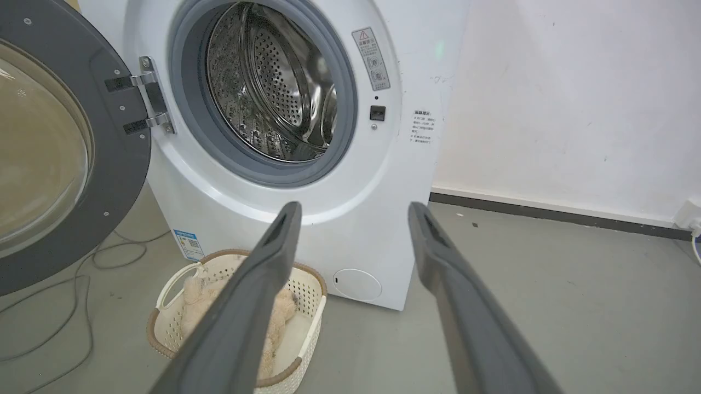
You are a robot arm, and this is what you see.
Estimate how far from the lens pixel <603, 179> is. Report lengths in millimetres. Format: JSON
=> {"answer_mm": 829}
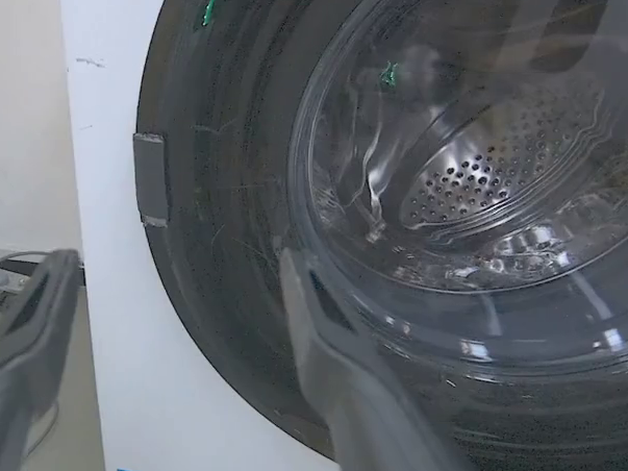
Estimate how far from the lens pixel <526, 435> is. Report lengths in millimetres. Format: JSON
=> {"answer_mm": 404}
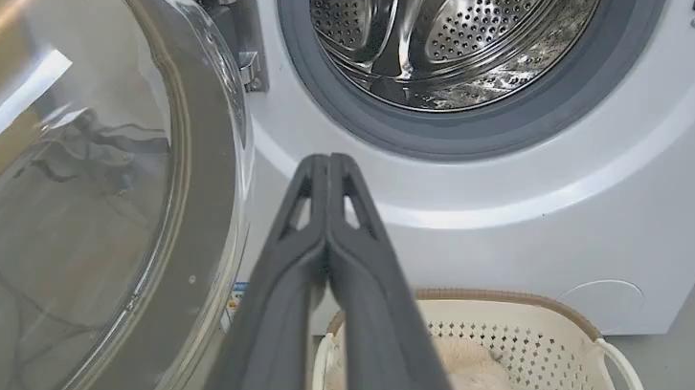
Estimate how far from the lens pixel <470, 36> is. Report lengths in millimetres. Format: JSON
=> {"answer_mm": 724}
